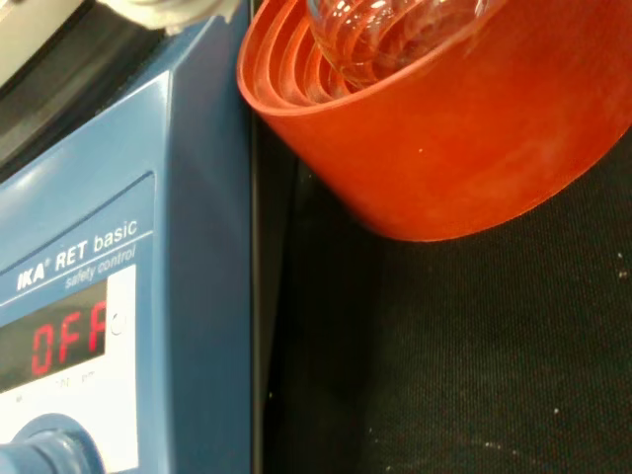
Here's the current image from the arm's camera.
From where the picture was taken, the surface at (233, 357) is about 12.4 cm away.
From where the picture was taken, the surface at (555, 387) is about 11.3 cm away.
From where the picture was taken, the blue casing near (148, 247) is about 12.3 cm away.
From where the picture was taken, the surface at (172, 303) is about 11.6 cm away.
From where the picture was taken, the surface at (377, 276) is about 15.6 cm away.
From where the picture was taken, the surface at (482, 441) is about 11.5 cm away.
